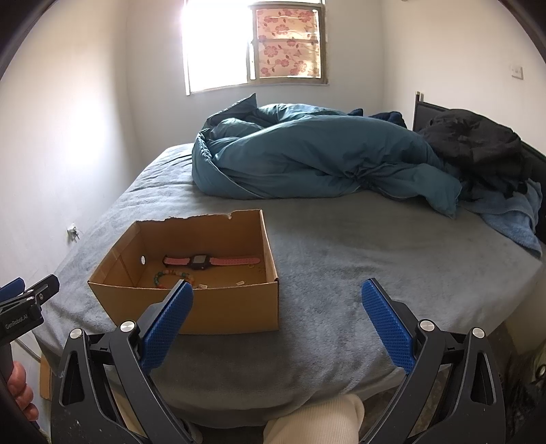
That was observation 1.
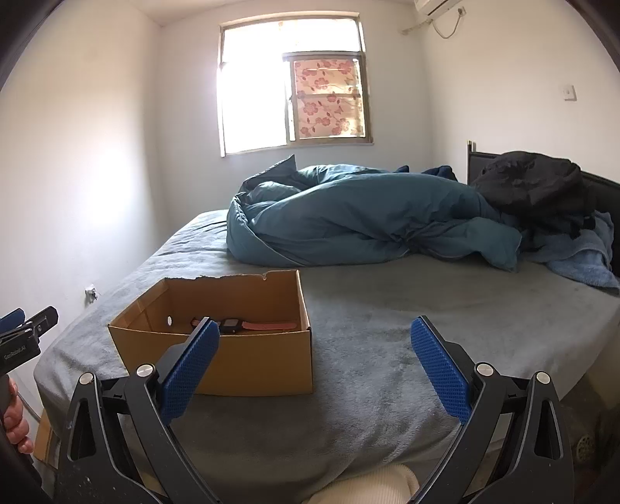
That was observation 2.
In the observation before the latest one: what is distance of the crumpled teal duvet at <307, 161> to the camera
Approximately 66.2 cm
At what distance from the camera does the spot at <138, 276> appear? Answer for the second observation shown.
Approximately 67.5 cm
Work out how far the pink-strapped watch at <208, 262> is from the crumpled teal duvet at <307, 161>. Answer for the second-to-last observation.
Approximately 44.9 cm
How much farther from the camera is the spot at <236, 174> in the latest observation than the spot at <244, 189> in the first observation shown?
126.9 cm
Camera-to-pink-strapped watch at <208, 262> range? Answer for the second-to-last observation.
Approximately 42.5 cm
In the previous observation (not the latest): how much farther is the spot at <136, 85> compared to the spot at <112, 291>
Approximately 116.1 cm
